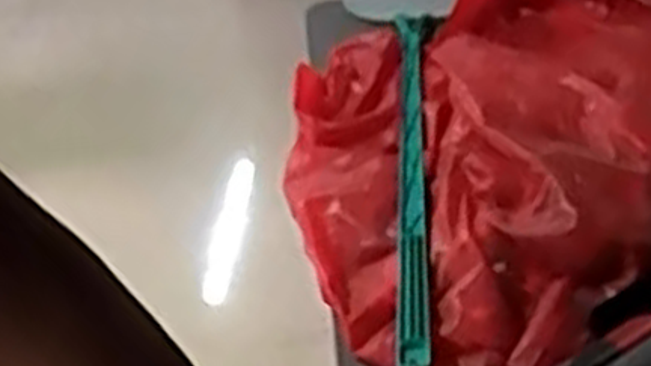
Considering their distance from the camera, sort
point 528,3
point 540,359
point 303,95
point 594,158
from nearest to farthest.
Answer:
point 540,359 < point 594,158 < point 303,95 < point 528,3

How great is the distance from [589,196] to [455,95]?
18.6cm

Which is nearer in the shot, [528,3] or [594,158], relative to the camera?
[594,158]

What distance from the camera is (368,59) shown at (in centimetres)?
98.5

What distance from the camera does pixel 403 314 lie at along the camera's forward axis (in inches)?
27.96

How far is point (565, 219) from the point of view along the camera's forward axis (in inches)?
27.47

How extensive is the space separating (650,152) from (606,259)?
8.7 centimetres

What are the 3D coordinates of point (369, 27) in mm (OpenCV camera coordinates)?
(40, -138, 1026)

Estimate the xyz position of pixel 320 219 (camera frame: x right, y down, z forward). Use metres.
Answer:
(-0.004, 0.025, 0.792)

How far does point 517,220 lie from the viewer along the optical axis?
72.7 centimetres

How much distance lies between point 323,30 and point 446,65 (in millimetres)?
167

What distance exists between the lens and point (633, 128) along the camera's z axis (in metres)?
0.760

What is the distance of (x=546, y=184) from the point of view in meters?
0.738

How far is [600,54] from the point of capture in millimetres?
905

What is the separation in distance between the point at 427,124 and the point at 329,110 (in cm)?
9.3

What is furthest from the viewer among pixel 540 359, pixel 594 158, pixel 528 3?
pixel 528 3

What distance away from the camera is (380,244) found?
0.773 meters

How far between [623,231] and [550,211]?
47 millimetres

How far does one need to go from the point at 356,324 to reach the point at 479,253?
97 mm

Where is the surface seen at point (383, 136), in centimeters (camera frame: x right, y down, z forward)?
(4.5, -3.6, 89.4)

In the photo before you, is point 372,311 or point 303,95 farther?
point 303,95

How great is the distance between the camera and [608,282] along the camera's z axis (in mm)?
685

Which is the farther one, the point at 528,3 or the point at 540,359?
the point at 528,3
